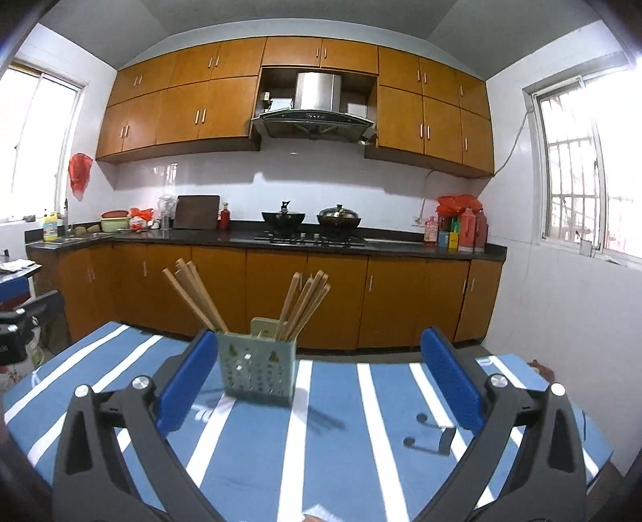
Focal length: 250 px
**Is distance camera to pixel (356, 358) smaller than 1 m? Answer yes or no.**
No.

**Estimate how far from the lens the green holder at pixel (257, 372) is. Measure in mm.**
370 mm.

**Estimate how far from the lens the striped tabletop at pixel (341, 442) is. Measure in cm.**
30.7 cm.

